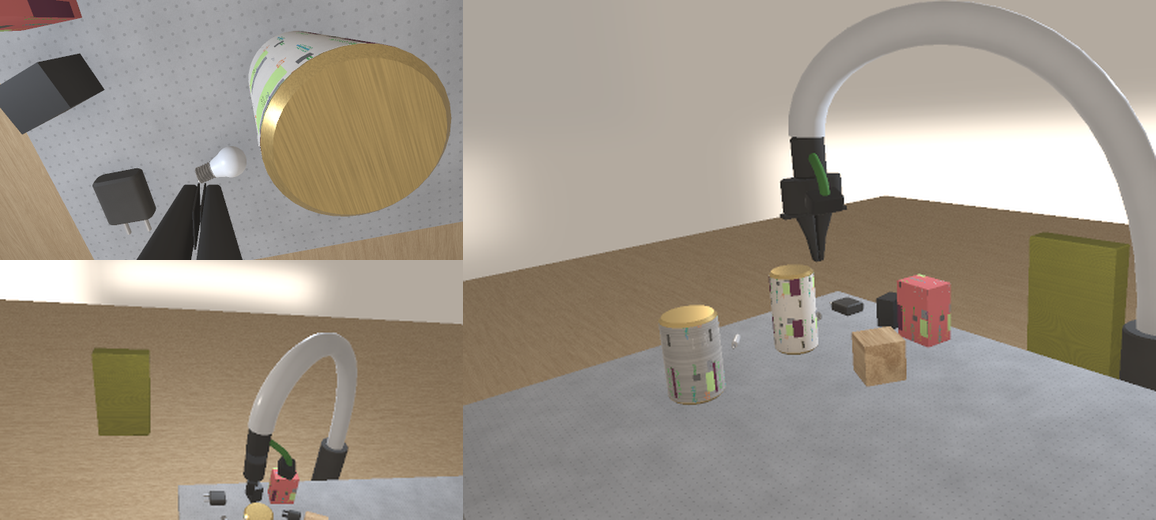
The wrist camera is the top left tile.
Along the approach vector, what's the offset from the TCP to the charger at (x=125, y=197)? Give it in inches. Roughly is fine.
4 inches more.
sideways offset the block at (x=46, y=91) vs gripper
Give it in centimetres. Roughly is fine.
Roughly 10 centimetres to the left for the block at (x=46, y=91).
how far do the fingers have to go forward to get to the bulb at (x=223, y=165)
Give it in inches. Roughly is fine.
4 inches in the pointing direction.
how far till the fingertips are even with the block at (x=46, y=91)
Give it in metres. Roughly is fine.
I'd say 0.08 metres.
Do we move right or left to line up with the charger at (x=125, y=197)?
Left for the charger at (x=125, y=197).
